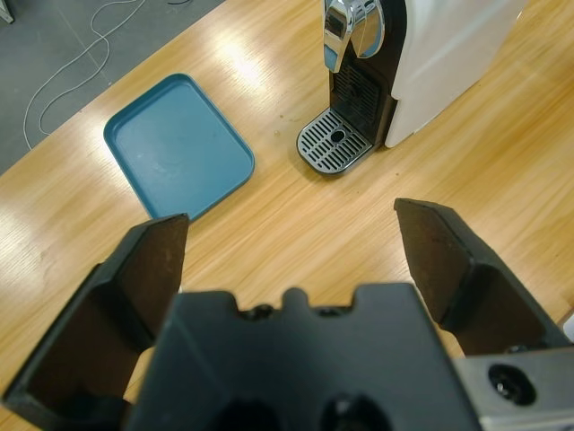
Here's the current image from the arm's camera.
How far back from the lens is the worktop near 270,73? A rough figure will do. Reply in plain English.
The distance from the camera to the worktop near 270,73 is 42cm.

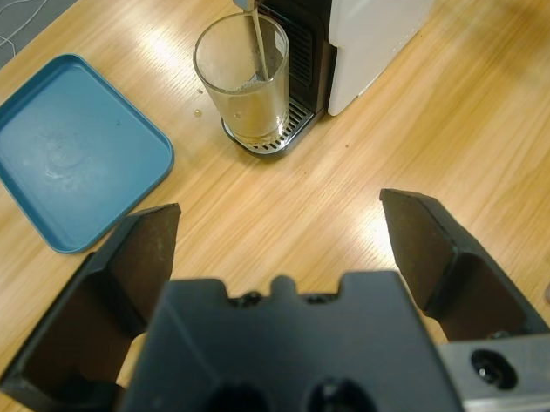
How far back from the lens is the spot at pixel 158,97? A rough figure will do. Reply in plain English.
The distance from the camera to the spot at pixel 158,97 is 33cm.

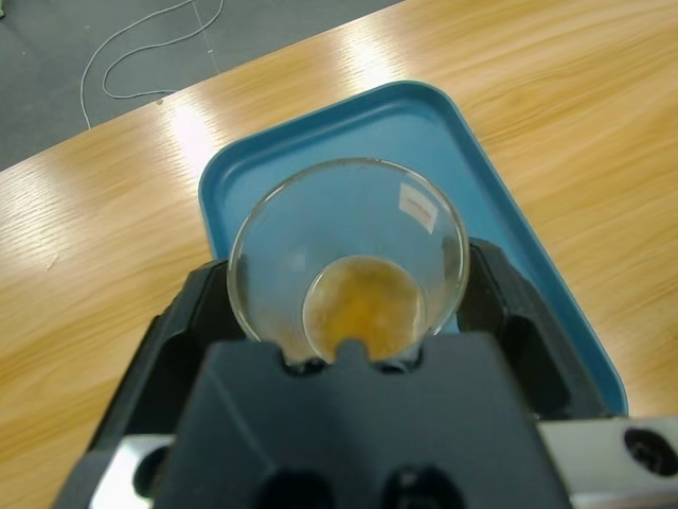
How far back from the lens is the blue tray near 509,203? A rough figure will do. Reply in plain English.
The distance from the camera to the blue tray near 509,203 is 18cm.

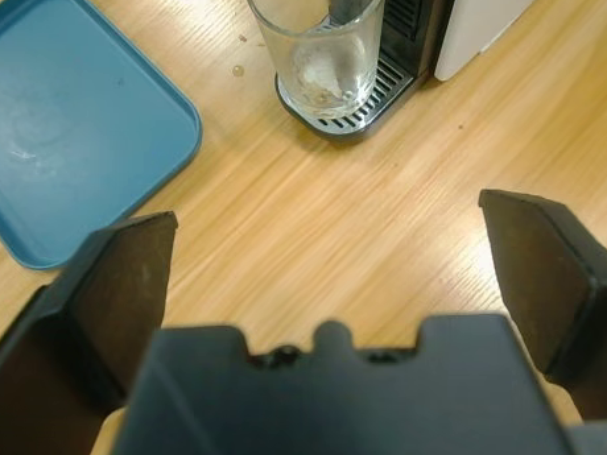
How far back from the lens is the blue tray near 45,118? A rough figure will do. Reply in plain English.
The distance from the camera to the blue tray near 45,118 is 33cm.

